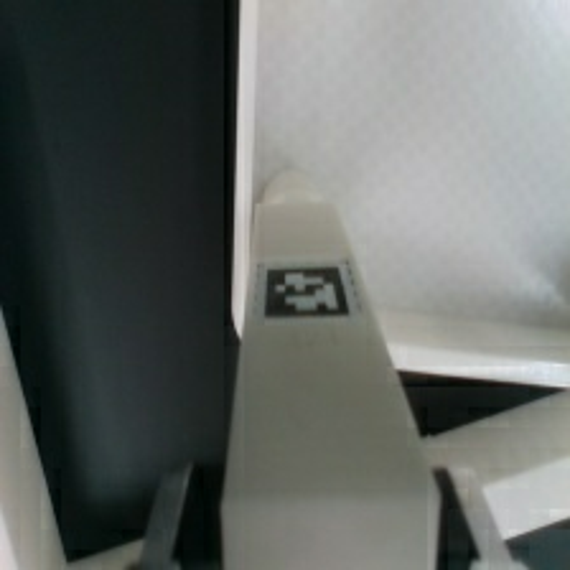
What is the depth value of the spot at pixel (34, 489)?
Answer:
Depth: 0.201 metres.
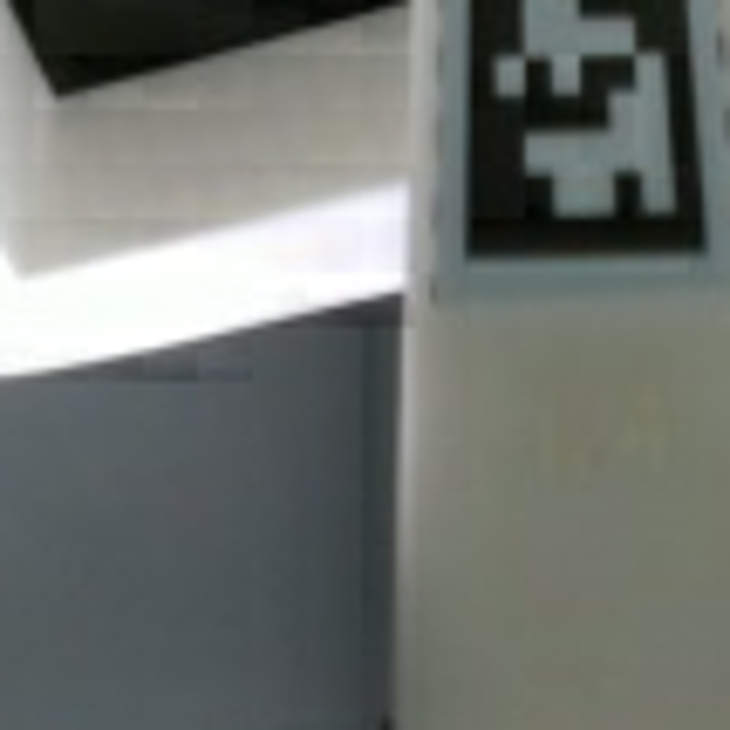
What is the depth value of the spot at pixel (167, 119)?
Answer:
Depth: 0.252 metres.
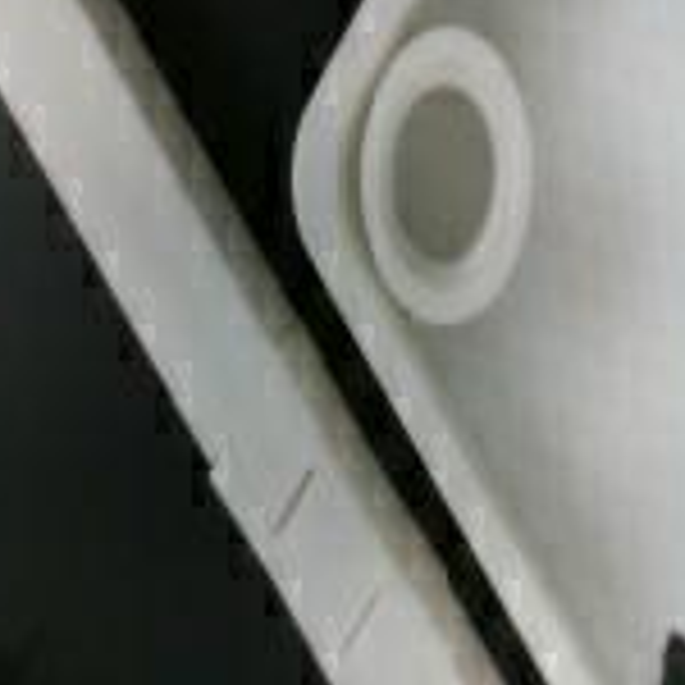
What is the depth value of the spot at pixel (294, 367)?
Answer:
Depth: 0.158 metres.
